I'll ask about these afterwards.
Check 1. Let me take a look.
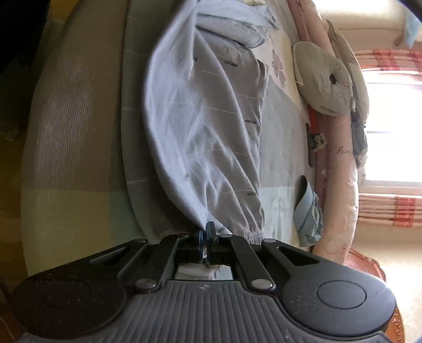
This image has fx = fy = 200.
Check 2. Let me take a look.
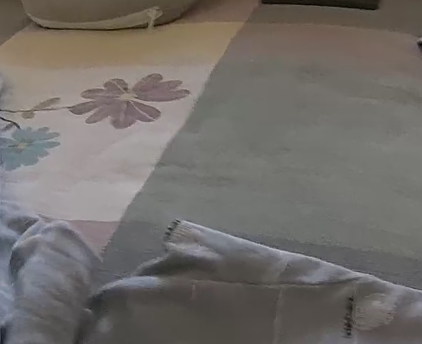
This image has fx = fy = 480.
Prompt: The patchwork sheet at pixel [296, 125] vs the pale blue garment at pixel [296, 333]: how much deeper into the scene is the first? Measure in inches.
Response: 6.2

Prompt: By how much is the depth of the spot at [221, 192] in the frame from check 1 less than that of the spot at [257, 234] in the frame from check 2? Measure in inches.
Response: 3.4

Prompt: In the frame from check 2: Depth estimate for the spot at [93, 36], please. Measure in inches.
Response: 23.7

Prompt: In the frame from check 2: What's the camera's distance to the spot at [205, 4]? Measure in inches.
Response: 25.6

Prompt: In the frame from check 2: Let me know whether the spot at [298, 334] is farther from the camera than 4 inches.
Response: yes

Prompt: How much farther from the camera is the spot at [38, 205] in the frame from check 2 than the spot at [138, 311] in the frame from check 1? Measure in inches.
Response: 11.3

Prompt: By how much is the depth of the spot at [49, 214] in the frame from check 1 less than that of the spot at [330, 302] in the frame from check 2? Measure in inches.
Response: 5.4

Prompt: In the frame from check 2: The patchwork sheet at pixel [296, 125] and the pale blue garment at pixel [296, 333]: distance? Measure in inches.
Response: 7.7

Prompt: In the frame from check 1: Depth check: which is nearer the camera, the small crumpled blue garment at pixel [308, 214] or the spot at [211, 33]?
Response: spot at [211, 33]

